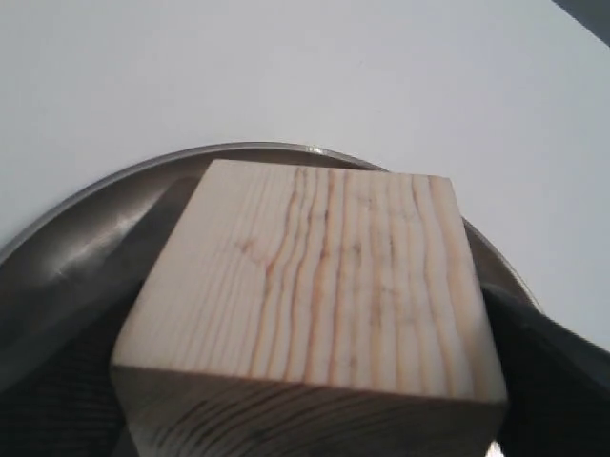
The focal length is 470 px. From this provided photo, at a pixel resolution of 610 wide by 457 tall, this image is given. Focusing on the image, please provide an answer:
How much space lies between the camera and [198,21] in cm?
25.6

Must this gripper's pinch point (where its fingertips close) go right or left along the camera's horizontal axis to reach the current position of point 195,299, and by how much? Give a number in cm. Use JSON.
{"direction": "left", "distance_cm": 2.5}

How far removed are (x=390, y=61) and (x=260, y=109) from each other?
90mm

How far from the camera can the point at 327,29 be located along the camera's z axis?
27.5 cm

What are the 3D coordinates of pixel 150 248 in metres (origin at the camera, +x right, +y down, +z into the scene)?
(-0.066, 0.016, 0.202)

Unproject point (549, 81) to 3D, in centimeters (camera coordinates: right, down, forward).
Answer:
(16.1, -8.4, 31.1)

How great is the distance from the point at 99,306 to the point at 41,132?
0.148 meters

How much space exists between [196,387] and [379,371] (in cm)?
3.5

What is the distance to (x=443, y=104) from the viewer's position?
28.1 centimetres

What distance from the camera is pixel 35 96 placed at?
22.1 centimetres

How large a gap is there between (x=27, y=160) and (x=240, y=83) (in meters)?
0.106

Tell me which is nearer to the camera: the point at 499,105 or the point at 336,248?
the point at 336,248

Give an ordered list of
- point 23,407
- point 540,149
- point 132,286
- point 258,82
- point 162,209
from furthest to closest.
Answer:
1. point 540,149
2. point 258,82
3. point 162,209
4. point 132,286
5. point 23,407

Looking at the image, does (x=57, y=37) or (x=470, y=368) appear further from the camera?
(x=57, y=37)

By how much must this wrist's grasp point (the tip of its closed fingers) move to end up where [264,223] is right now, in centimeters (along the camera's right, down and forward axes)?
(-1.2, -3.0, 0.1)

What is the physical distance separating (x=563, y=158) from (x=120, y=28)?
26.3 centimetres

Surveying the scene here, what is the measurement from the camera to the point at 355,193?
13.1cm

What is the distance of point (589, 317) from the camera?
246 millimetres

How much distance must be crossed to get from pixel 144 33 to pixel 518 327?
23.0 cm

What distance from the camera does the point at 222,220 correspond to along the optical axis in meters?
0.121

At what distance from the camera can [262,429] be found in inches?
3.75

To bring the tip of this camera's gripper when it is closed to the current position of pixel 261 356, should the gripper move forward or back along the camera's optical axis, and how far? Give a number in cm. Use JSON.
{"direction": "back", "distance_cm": 2.8}

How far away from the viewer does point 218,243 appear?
11.5 centimetres

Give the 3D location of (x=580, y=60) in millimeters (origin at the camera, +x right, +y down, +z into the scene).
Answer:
(191, -103, 328)

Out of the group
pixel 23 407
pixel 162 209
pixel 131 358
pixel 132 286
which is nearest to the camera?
pixel 23 407

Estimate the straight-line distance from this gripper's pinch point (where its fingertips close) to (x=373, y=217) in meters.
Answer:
0.036

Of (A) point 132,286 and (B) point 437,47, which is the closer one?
(A) point 132,286
